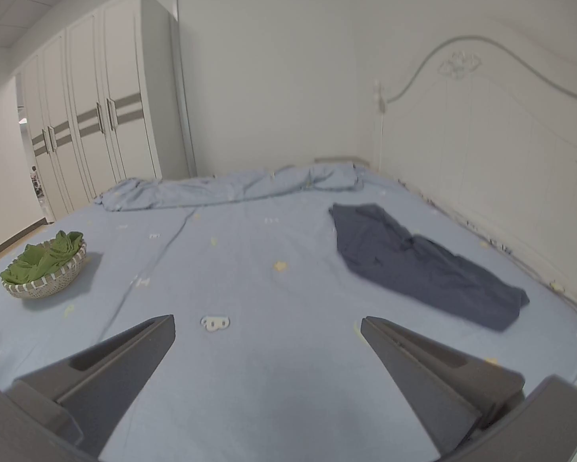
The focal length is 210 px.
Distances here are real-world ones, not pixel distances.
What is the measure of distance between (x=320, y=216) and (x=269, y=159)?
1.30 meters

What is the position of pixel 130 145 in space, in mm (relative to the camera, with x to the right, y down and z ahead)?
(-1151, -628, 1172)

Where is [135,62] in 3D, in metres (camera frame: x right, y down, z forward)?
(-1.026, -1.159, 0.902)

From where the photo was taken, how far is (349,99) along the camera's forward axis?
162.8 centimetres

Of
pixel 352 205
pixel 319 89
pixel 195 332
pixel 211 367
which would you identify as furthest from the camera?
pixel 319 89

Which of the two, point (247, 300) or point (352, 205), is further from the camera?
point (352, 205)

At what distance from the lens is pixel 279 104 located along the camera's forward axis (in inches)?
63.20

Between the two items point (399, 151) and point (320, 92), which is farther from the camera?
point (320, 92)

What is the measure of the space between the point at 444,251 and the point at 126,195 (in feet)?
4.42

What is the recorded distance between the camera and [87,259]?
0.45 meters

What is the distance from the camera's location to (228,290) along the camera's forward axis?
1.283 ft

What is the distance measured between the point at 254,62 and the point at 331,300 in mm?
1899

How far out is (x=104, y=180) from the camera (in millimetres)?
1262

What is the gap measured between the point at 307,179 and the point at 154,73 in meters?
1.39

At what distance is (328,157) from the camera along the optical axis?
185.4cm

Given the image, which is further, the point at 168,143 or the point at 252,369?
the point at 168,143

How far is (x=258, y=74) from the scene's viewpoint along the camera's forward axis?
1464mm

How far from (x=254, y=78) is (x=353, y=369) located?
6.444 ft

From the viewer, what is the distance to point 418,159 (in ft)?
2.92

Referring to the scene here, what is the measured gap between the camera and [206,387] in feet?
0.72

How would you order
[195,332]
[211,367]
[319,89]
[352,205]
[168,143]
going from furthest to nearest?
[319,89]
[168,143]
[352,205]
[195,332]
[211,367]

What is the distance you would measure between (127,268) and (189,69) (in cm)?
183.4

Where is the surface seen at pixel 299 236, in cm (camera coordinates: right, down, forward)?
(3.2, 1.5, 58.6)
